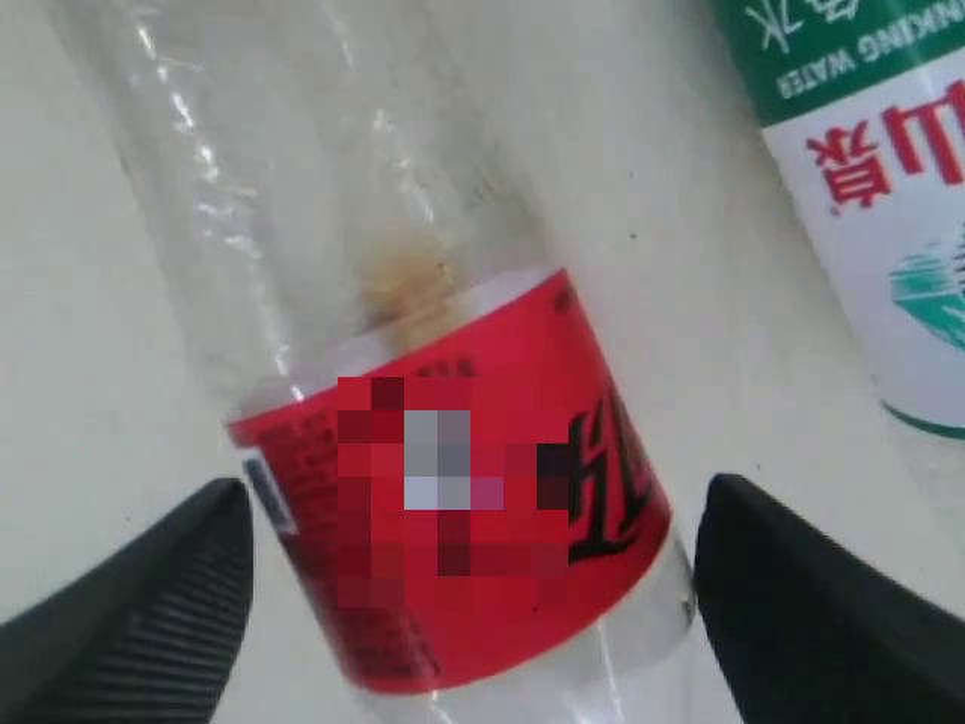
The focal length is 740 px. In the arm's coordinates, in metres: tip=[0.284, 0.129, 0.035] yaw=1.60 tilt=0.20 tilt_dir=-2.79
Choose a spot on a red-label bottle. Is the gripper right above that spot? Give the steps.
Red-label bottle: at (454, 527)
Where the gripper would land: (476, 528)
Offset right in the image ≈ -0.003 m
Offset up in the image ≈ 0.009 m
Image right, in the arm's axes = (cos(yaw), sin(yaw)) = (cos(1.60), sin(1.60)) = (-0.029, 1.000)
Image up, in the arm's axes = (-sin(yaw), cos(yaw)) = (-1.000, -0.029)
Move = offset right × image right + offset up × image up = -0.003 × (-0.029, 1.000) + 0.009 × (-1.000, -0.029) = (-0.009, -0.003) m
Target = tip + move = (0.284, 0.129) + (-0.009, -0.003) = (0.275, 0.126) m
Distance to move = √((-0.009)² + (-0.003)²) = 0.009 m
Lined up (within 0.02 m)? 0.009 < 0.02, so yes
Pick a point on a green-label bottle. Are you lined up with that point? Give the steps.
Green-label bottle: at (875, 227)
Where the gripper would land: (476, 528)
Offset right in the image ≈ 0.055 m
Offset up in the image ≈ 0.049 m
Image right, in the arm's axes = (cos(yaw), sin(yaw)) = (cos(1.60), sin(1.60)) = (-0.029, 1.000)
Image up, in the arm's axes = (-sin(yaw), cos(yaw)) = (-1.000, -0.029)
Move = offset right × image right + offset up × image up = 0.055 × (-0.029, 1.000) + 0.049 × (-1.000, -0.029) = (-0.051, 0.054) m
Target = tip + move = (0.284, 0.129) + (-0.051, 0.054) = (0.233, 0.183) m
Distance to move = √((-0.051)² + 0.054²) = 0.074 m
Lined up (within 0.02 m)? 0.074 ≥ 0.02, so no
